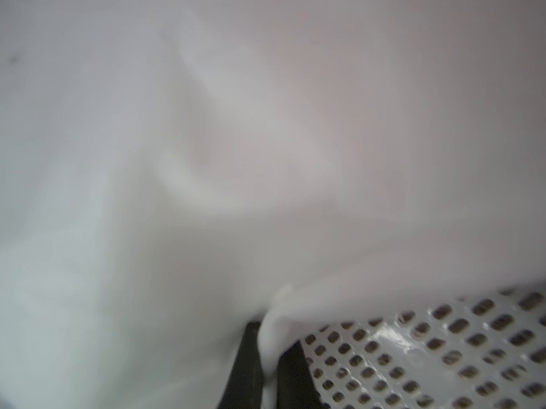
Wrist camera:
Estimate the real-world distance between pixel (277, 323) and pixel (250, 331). 0.5 inches
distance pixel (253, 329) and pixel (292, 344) 0.6 inches
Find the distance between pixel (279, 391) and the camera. 2.5 inches
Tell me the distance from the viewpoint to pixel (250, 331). 3.4 inches
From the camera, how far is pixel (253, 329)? 3.4 inches
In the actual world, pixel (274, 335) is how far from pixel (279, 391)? 0.8 inches
